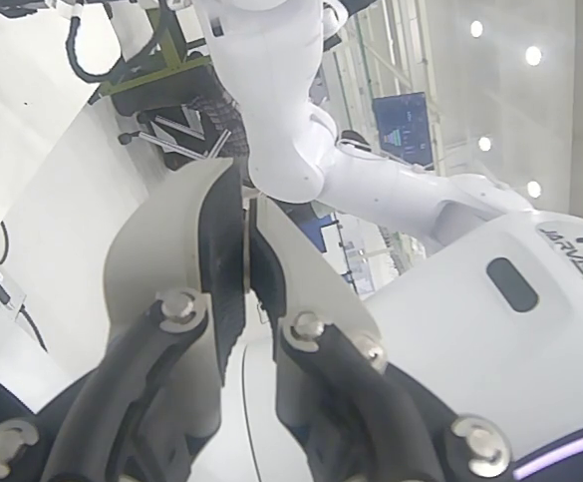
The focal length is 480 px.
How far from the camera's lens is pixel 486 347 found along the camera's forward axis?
40.7 centimetres

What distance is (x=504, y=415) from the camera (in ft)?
1.25

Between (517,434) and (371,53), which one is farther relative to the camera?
(371,53)

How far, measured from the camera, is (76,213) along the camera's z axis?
1691 mm

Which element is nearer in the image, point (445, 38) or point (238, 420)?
point (238, 420)

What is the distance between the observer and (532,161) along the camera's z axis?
5.11m

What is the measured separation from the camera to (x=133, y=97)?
7.115 feet

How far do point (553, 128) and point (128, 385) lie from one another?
552.4 centimetres

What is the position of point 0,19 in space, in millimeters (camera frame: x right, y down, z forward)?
(-292, -221, 437)

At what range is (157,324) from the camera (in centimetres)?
8.8

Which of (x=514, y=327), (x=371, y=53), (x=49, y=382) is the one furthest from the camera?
(x=371, y=53)

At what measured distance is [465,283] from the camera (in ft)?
1.53

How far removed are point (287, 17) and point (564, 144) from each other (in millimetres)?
5286

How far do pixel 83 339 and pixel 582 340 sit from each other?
1.52 meters

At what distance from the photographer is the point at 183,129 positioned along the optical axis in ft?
8.10

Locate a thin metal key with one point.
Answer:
[250,230]

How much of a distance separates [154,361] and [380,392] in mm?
39

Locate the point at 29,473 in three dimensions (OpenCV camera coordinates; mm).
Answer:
(-40, 35, 71)
